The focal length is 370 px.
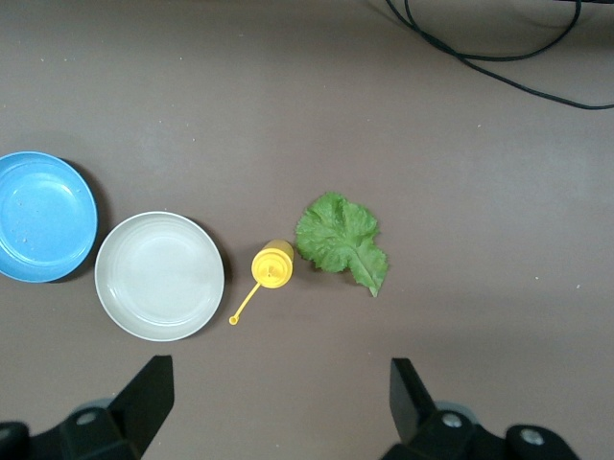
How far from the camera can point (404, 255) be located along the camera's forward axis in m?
0.573

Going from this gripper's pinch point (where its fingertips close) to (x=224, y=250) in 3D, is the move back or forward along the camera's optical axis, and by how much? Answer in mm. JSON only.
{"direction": "forward", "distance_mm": 414}

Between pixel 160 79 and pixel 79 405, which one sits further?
pixel 79 405

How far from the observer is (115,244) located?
56.0cm

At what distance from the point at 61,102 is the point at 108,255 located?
9.80 inches

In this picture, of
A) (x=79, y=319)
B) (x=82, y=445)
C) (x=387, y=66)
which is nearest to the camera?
(x=82, y=445)

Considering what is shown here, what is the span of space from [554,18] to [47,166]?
78.5cm

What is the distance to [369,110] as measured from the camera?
55.8 centimetres

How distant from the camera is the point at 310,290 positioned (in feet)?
1.901

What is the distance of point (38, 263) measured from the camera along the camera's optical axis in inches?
22.42

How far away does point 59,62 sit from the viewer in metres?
0.563

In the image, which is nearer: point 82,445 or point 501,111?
point 82,445

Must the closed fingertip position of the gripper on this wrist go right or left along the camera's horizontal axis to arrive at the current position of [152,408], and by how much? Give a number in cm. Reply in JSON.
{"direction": "left", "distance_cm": 4.5}

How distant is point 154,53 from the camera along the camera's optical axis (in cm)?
55.9

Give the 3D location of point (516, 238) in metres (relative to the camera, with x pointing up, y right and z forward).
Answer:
(-0.010, 0.318, 0.566)

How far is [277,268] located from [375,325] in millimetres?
234

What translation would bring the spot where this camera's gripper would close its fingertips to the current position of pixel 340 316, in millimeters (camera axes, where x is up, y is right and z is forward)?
(-74, 59, 418)

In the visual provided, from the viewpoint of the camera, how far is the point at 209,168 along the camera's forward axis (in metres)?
0.569

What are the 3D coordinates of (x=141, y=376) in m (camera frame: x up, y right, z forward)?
(-0.051, -0.059, 0.129)

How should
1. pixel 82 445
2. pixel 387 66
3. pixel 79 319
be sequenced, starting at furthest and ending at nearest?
1. pixel 79 319
2. pixel 387 66
3. pixel 82 445

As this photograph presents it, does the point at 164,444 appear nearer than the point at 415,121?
No

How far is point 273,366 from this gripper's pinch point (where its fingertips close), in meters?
0.455

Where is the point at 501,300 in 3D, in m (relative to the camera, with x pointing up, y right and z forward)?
(-0.107, 0.298, 0.574)

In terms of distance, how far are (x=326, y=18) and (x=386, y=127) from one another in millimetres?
185

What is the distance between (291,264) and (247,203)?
0.561 ft

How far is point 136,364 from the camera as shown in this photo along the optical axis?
0.593m

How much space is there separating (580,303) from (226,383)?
57.0 centimetres
